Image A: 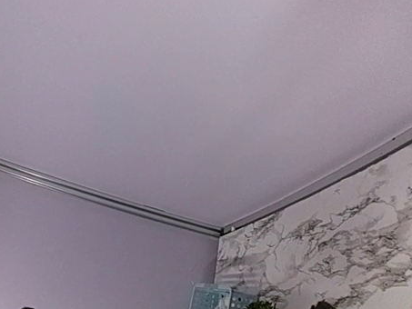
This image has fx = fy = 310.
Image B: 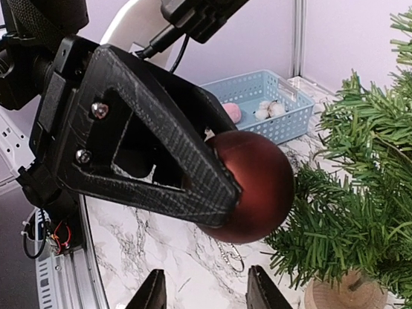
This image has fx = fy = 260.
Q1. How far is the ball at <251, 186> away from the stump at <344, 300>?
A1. 28.2 centimeters.

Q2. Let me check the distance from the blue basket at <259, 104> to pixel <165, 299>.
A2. 62.8 centimeters.

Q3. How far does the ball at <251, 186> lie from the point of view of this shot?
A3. 8.6 centimeters.

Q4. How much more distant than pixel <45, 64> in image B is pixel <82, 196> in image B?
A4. 33.9 centimeters.

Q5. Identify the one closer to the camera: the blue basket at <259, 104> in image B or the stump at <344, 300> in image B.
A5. The stump.

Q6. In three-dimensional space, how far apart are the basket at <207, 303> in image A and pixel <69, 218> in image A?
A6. 46.6 centimeters.

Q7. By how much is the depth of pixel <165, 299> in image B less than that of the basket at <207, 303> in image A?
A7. 71.6 centimeters.

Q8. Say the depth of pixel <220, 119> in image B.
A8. 14.5 centimeters.

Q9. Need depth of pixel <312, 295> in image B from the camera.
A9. 26.4 centimeters.

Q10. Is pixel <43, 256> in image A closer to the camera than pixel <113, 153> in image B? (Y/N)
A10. N.

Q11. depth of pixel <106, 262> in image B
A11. 38.1 centimeters.

